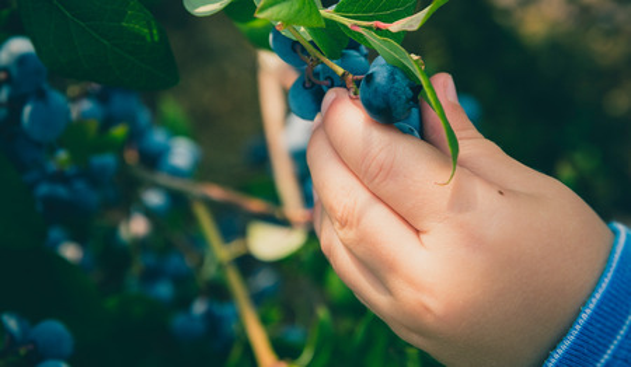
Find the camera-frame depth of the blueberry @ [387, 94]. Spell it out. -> sixteen centimetres
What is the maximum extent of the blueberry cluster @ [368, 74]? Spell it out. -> four centimetres
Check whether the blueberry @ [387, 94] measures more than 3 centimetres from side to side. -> no
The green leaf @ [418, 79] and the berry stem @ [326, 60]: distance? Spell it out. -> two centimetres
